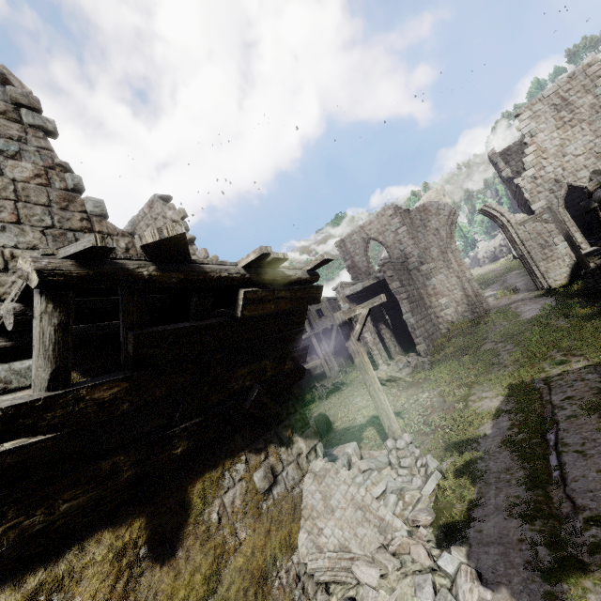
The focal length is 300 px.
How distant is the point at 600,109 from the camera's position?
56.1 feet

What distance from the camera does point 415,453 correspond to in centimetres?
755

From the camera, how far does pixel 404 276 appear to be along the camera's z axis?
21.7 m

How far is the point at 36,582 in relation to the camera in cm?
310

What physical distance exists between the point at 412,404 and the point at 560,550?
840 cm

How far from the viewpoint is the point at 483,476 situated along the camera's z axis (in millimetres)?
6547

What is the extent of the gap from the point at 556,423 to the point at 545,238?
54.8 ft

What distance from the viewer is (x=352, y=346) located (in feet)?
26.8

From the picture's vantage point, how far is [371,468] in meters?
8.11

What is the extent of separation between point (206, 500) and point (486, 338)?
15869 mm

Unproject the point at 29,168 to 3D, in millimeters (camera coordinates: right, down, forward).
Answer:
(-4462, -2173, 4949)

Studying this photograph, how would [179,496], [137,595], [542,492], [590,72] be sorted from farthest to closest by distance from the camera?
1. [590,72]
2. [542,492]
3. [179,496]
4. [137,595]

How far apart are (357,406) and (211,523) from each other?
12672 millimetres

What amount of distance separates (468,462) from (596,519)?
2594 millimetres

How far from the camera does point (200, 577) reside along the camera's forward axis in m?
4.24

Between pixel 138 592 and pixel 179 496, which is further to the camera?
pixel 179 496

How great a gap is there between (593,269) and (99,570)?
2005cm

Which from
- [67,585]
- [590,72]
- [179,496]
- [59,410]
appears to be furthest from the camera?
[590,72]

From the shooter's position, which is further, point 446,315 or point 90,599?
point 446,315

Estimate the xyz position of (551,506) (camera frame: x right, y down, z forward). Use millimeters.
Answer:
(4333, 3556, 5184)

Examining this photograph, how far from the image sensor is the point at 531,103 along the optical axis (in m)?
18.8

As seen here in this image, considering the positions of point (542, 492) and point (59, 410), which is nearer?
point (59, 410)

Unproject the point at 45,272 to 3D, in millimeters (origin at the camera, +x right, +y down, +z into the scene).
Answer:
(-2209, -240, 2604)
